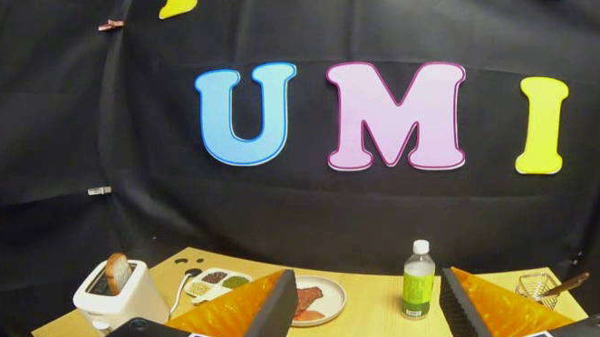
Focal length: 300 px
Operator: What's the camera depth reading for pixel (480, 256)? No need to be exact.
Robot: 706 millimeters
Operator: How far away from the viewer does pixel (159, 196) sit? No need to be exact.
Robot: 1097 millimeters
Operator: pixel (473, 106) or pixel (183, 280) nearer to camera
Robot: pixel (473, 106)
